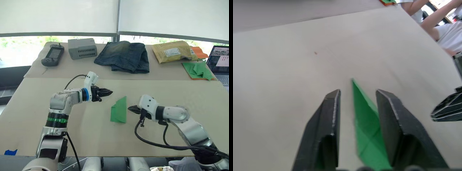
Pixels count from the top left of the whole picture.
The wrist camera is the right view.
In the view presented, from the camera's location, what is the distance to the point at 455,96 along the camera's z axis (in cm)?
16.8

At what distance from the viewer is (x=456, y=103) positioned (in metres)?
0.16

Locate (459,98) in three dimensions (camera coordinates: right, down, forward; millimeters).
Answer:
(132, 16, 163)

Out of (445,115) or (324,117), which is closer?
(324,117)

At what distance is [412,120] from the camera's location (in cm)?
6.5

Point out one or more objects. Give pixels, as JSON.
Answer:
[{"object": "person", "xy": [444, 24]}, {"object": "paper", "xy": [367, 121]}]

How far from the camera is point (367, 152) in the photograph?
0.548 ft

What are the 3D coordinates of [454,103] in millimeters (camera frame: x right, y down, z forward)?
(125, 22, 161)

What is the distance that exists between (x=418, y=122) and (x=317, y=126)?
0.154ft

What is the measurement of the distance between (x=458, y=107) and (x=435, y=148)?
134 millimetres

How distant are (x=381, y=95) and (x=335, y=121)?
0.04 meters

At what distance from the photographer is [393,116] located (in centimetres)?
6.8

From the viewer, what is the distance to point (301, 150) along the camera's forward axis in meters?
0.06

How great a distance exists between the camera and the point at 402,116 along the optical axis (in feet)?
0.22

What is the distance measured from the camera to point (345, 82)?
20.8 cm

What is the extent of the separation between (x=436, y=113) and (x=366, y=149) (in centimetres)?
9.1
